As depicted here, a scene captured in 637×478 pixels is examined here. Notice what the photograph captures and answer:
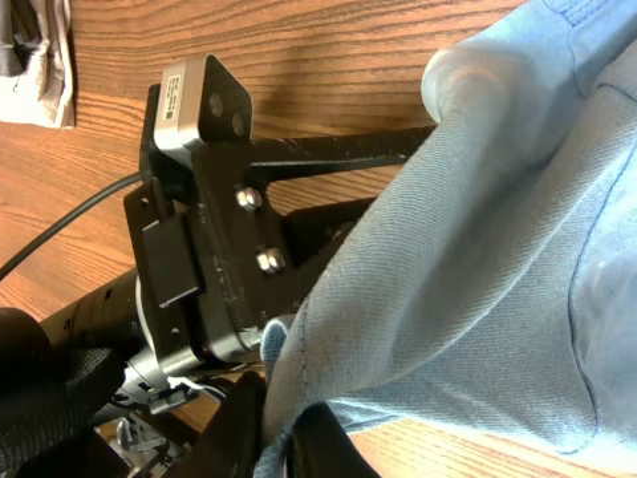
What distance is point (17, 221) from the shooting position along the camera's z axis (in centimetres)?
53.5

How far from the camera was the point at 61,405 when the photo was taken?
5.72 inches

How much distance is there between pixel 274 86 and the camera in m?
0.278

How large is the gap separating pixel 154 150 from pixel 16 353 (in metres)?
0.086

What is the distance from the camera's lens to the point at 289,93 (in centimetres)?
27.4

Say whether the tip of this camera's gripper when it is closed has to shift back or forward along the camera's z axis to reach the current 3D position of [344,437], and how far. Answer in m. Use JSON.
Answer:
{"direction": "back", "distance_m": 0.030}

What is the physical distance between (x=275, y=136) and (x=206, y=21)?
9.1 centimetres

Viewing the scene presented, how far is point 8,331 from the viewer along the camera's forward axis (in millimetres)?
136

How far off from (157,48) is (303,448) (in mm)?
329

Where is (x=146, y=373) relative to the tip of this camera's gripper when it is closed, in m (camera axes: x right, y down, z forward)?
(-0.056, 0.018, 0.066)

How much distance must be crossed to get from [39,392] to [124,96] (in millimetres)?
284

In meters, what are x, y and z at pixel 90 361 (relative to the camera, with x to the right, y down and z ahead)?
(-0.087, 0.047, 0.155)

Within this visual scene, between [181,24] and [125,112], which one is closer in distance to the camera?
[181,24]

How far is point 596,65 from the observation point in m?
0.194

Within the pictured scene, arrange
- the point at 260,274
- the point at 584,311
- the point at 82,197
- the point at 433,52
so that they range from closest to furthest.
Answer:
the point at 260,274, the point at 584,311, the point at 433,52, the point at 82,197

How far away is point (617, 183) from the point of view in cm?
18.7

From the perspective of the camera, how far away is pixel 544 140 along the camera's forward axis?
0.188m

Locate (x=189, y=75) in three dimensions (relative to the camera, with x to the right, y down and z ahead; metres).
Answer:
(-0.052, -0.065, 0.167)

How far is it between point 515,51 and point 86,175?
0.391 m

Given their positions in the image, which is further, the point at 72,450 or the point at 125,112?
the point at 125,112

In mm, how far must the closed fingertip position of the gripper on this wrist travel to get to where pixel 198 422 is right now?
439

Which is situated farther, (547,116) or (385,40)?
(385,40)

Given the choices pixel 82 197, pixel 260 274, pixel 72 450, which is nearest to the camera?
pixel 260 274

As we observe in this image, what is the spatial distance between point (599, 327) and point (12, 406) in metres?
0.235

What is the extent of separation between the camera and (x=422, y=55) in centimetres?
23.0

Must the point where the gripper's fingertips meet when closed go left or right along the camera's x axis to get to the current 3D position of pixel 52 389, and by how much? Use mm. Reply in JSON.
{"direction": "left", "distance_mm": 83}

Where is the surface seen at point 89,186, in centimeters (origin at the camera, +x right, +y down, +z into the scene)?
(-23.7, -5.4, 42.1)
